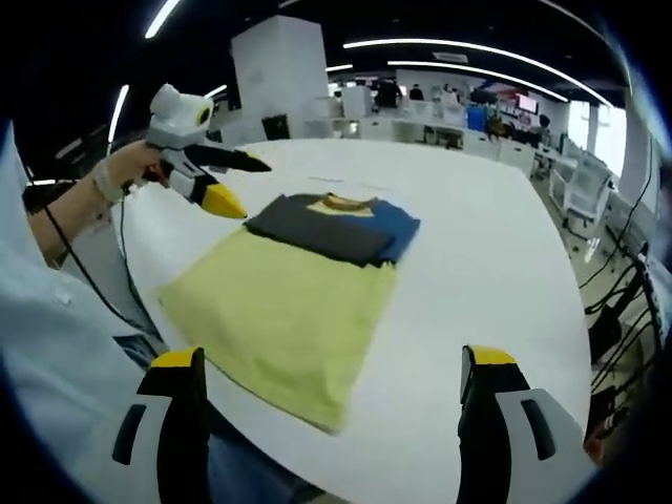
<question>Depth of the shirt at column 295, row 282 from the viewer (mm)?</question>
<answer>318 mm.</answer>
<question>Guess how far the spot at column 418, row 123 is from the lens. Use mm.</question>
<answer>1957 mm.</answer>
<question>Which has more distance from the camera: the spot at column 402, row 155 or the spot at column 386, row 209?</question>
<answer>The spot at column 402, row 155.</answer>
